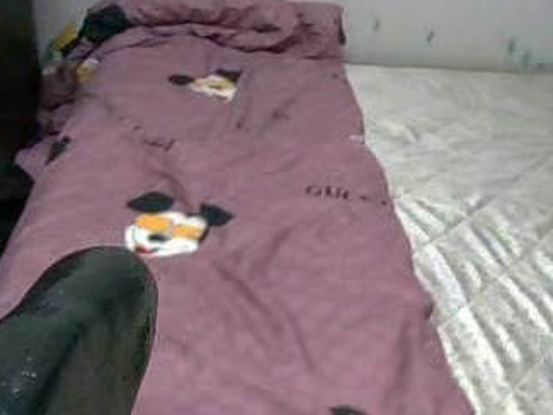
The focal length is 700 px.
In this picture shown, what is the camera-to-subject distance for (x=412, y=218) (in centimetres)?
84.6

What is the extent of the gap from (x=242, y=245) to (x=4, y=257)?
0.246 m

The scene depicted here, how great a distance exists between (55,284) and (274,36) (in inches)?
49.57

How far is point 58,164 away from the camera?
0.897 meters

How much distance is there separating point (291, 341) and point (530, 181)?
535 millimetres

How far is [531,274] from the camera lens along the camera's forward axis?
744 mm

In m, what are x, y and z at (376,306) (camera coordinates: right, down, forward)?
(0.093, 0.094, 0.637)

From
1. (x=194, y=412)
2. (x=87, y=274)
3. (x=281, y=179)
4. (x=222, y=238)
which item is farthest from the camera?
(x=281, y=179)

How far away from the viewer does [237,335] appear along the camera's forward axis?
1.960 feet

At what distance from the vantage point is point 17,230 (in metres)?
0.784

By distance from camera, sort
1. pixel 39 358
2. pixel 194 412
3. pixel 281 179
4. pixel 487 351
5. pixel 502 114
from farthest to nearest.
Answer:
pixel 502 114, pixel 281 179, pixel 487 351, pixel 194 412, pixel 39 358

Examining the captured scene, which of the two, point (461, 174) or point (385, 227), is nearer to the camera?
point (385, 227)

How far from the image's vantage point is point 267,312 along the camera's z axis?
0.628 m

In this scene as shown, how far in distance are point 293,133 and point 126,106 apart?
251 millimetres

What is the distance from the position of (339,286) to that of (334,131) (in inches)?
14.98

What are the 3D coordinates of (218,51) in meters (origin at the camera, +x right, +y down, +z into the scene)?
(-0.104, -0.279, 1.276)

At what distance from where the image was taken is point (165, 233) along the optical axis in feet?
2.495

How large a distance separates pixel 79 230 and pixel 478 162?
58.5cm

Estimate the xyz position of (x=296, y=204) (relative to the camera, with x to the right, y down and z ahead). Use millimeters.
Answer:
(24, -2, 814)

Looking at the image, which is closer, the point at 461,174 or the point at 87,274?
the point at 87,274

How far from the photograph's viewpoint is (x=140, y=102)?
41.64 inches

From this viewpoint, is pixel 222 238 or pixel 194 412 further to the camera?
pixel 222 238

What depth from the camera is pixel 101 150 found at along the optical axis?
0.915 m
